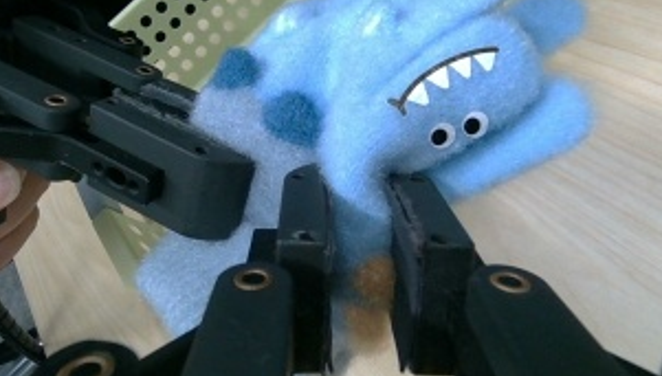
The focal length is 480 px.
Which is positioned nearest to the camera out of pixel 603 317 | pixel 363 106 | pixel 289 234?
pixel 289 234

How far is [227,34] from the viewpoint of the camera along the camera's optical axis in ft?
1.227

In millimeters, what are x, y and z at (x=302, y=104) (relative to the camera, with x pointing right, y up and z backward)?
(-6, 17, -99)

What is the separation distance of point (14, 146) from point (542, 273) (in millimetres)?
213

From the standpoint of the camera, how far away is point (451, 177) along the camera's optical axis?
0.320 ft

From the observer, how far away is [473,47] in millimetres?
84

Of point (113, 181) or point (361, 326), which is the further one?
point (113, 181)

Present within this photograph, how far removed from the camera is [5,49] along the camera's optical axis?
136 mm

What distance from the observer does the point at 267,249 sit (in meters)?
0.084

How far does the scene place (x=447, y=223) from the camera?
7.6 cm

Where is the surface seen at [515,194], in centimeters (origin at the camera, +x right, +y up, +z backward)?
(9.3, -0.3, -24.6)

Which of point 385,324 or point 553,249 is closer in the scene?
point 385,324

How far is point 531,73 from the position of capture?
3.38 inches

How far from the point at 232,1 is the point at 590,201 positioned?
281 mm

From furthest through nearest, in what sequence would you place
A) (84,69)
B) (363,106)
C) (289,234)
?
(84,69), (363,106), (289,234)

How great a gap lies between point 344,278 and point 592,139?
0.209 m

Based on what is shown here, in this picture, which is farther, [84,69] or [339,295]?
[84,69]

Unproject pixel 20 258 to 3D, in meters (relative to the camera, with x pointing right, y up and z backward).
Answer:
(-0.250, -0.057, -0.373)

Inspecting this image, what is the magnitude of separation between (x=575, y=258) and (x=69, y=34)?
222 millimetres

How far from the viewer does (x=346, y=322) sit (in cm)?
8.6

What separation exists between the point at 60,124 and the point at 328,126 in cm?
6.2

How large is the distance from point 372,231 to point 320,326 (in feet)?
0.067

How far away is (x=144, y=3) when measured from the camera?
1.056ft
